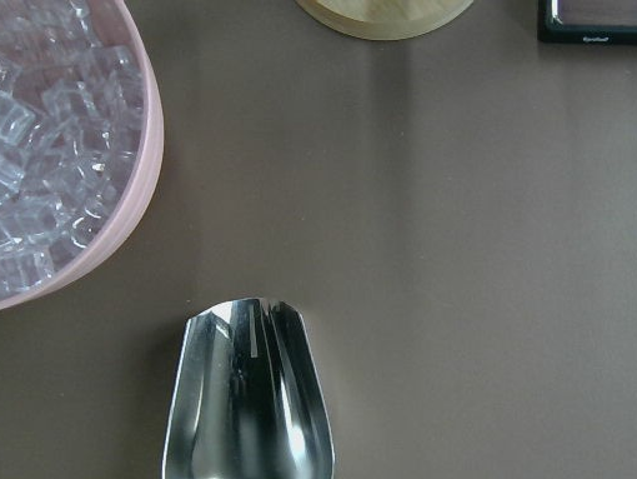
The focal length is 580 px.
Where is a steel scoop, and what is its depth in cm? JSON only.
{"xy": [247, 450], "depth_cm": 33.5}
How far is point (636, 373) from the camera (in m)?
0.357
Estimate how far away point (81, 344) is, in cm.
36.4
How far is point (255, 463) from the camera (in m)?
0.334
